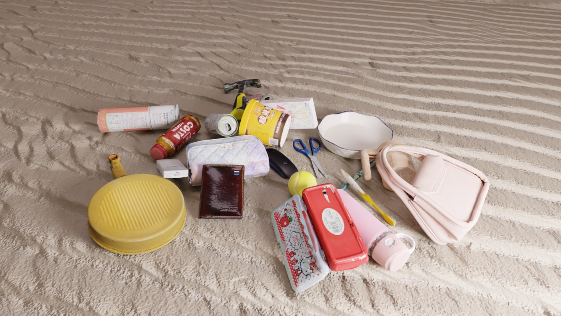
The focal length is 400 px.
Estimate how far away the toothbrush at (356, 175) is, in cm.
100.0
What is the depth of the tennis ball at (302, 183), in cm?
91.8
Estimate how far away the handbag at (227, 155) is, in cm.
98.4
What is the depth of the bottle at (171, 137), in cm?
107.2
